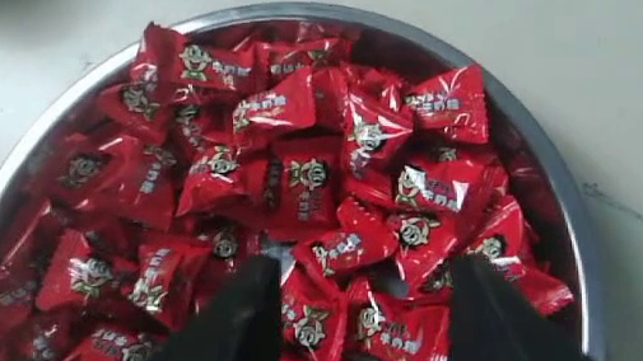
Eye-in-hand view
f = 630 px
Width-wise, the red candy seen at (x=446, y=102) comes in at 26 mm.
